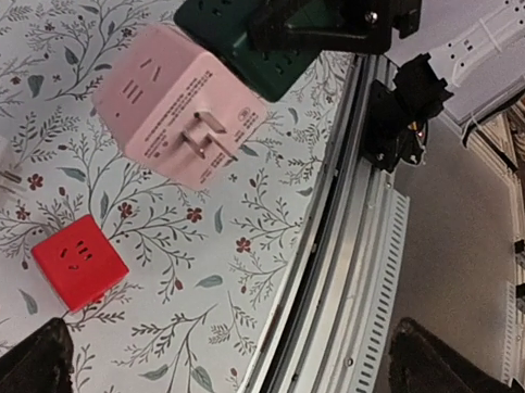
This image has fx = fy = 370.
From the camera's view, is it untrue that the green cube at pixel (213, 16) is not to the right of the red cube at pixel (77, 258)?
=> yes
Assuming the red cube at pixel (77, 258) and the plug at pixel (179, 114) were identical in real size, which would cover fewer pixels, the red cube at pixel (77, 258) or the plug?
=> the red cube
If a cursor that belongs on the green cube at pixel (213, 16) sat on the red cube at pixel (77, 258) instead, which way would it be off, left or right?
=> left
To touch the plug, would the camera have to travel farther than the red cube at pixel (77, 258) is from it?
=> no
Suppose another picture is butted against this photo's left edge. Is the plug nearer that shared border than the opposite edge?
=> yes
